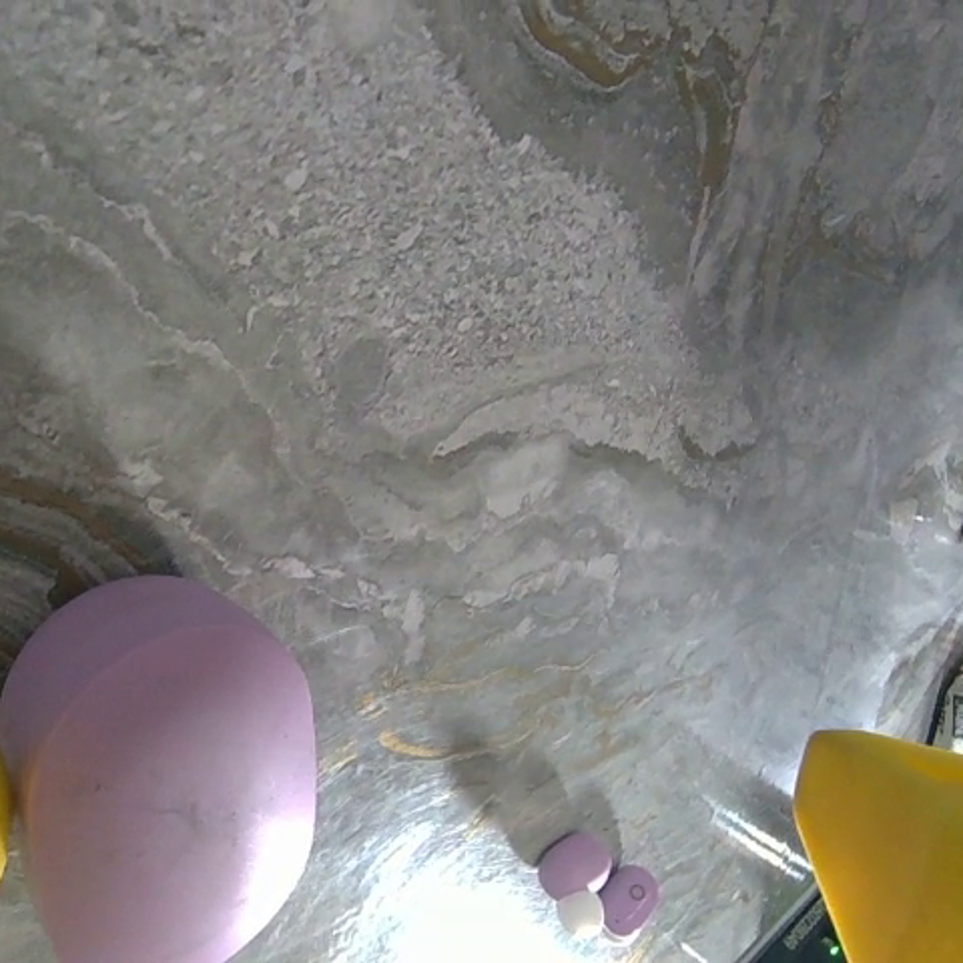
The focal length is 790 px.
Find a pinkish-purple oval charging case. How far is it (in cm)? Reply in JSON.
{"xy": [157, 723], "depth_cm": 9.6}
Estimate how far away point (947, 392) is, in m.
0.305
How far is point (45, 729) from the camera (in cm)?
9.3
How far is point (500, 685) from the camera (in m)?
0.183
